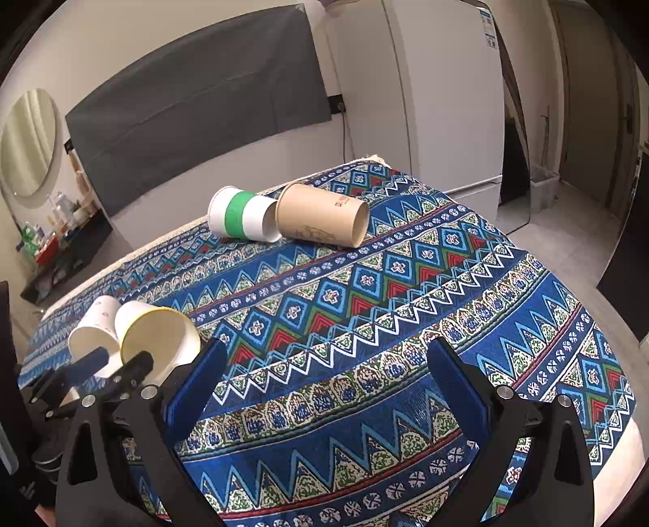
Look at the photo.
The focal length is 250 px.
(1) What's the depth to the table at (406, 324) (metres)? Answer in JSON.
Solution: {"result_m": 0.186}
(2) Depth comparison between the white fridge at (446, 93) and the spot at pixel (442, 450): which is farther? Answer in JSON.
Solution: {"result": "white fridge at (446, 93)"}
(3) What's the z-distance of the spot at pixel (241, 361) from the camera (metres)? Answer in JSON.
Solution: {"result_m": 0.192}
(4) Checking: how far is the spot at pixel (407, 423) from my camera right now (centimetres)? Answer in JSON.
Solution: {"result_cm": 13.1}
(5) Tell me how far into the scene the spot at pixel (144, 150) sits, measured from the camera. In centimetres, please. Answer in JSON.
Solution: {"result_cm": 76.0}
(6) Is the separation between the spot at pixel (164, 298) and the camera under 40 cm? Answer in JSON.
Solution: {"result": true}
